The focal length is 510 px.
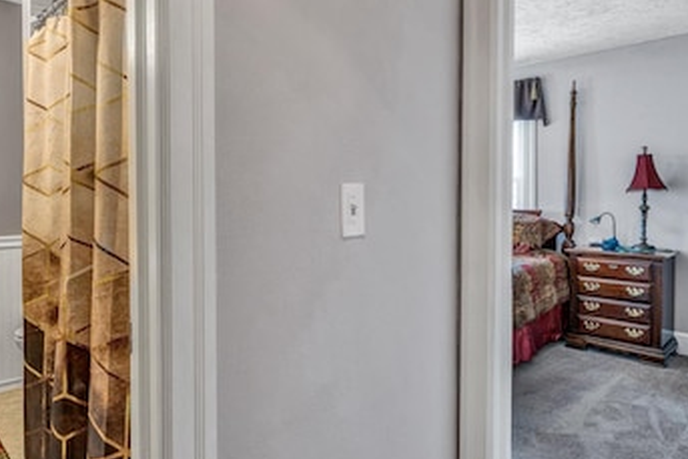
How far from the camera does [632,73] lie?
417cm

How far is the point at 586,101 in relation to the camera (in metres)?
4.42

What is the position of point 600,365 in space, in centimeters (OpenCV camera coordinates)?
(174, 93, 369)

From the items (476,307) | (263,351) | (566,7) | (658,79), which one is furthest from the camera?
(658,79)

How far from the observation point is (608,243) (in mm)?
4123

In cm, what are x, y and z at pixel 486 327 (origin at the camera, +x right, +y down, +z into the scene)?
(41, 28, 153)

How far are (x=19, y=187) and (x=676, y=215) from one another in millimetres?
4627

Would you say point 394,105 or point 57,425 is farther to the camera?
point 57,425

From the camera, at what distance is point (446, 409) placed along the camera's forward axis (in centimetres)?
157

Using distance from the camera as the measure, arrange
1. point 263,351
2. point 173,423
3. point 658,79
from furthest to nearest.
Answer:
point 658,79, point 263,351, point 173,423

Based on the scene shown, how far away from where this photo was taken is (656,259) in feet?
12.3

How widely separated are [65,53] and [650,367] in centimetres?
397

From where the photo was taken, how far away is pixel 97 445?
1.46 metres

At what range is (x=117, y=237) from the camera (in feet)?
4.63

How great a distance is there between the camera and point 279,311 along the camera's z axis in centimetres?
107

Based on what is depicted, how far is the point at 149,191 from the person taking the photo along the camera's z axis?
860 mm

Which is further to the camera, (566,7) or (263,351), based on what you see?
(566,7)

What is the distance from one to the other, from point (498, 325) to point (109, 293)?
1.12 meters

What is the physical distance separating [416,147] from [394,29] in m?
0.31

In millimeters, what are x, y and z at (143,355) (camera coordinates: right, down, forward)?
(-362, 224, 897)

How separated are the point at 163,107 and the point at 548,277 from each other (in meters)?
3.48

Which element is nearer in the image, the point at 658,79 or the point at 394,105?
the point at 394,105

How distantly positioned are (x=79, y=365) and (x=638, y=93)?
432cm
